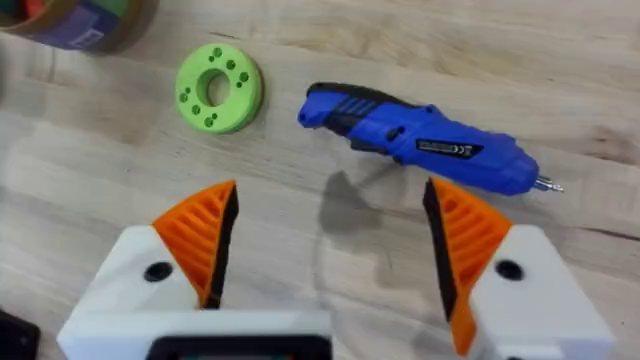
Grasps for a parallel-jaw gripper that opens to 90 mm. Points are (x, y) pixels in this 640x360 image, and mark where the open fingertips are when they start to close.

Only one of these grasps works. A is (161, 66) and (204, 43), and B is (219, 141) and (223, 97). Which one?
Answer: B

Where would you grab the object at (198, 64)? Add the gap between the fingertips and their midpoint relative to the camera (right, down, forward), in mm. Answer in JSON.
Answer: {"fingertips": [[216, 95], [272, 59]], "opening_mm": 69, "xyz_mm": [-81, -98, 368]}

